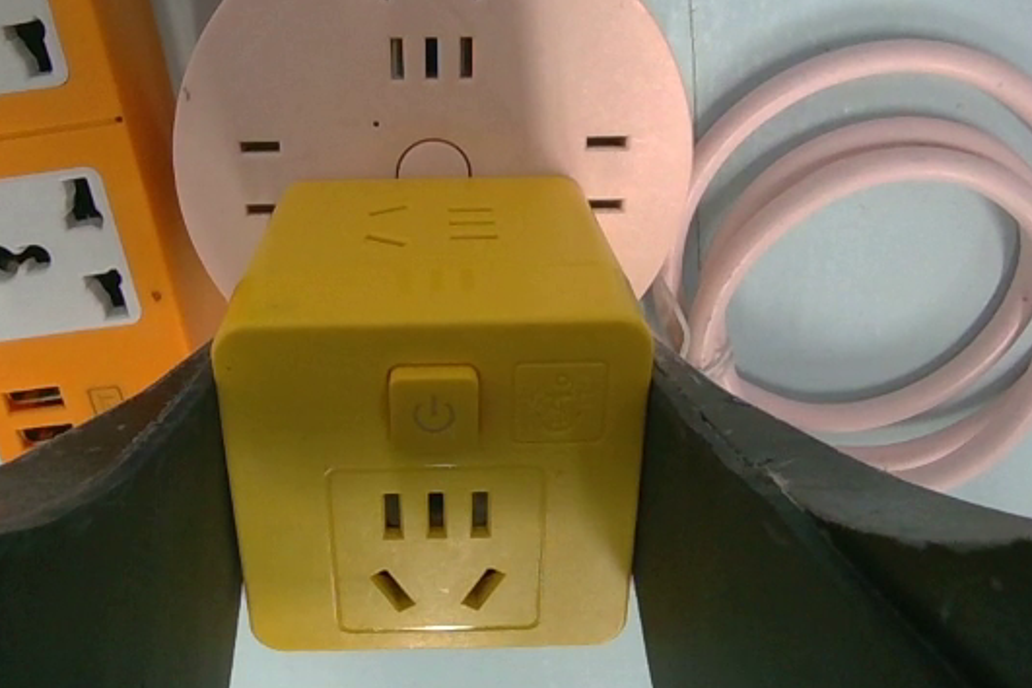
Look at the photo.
<question>For the yellow cube socket adapter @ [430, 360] to reach the round pink power strip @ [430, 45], which vertical direction in the image does it need to move?</question>
<answer>up</answer>
<question>Suppose the fingers open to 40 mm. Is the yellow cube socket adapter too wide to slip between them? Write 1 for yes and 0 for no.</question>
<answer>1</answer>
